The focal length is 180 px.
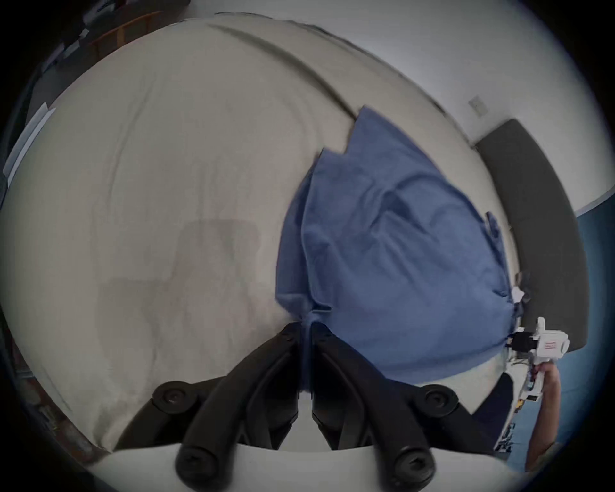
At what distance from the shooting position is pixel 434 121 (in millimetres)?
427

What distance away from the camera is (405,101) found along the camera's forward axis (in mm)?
362

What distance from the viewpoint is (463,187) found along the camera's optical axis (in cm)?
31.4

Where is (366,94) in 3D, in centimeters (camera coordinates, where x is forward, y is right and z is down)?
(25.8, 11.3, -29.1)

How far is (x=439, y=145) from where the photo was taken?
334 mm

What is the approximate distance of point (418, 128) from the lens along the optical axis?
0.305 metres

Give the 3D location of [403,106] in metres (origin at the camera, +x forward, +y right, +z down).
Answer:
(0.328, 0.243, -0.355)

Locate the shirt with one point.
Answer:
(392,253)

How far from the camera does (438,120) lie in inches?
18.91

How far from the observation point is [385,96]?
0.990 feet

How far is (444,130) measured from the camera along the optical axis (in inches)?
17.47
